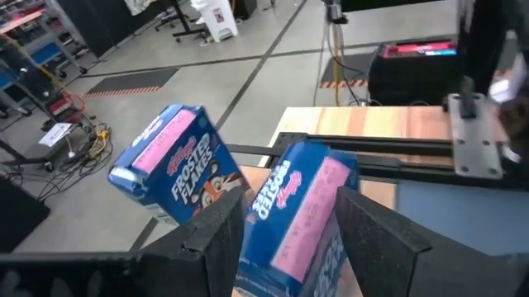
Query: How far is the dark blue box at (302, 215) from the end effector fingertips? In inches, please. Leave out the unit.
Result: 0.3
